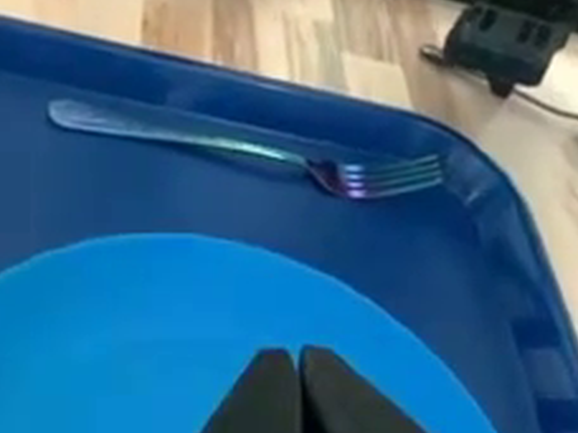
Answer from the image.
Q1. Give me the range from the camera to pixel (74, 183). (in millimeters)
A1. Depth: 384 mm.

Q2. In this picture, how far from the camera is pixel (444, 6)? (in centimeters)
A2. Around 65 cm.

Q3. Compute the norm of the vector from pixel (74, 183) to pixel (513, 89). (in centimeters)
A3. They're about 34 cm apart.

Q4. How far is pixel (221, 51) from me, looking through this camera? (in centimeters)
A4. Looks like 50 cm.

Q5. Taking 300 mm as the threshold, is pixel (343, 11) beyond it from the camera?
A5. yes

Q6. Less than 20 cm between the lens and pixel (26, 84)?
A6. no

